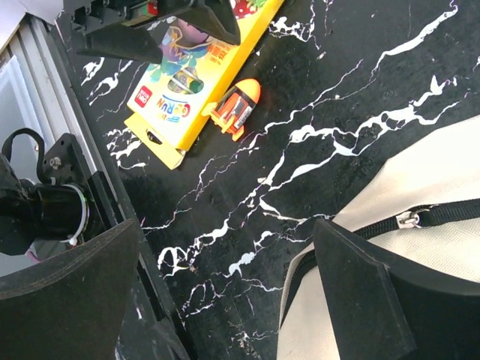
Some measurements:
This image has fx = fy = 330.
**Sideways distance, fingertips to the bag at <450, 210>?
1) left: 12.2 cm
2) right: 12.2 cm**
2) right: 12.2 cm

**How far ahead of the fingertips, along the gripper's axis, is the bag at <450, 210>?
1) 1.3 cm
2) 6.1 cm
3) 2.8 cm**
1) 1.3 cm

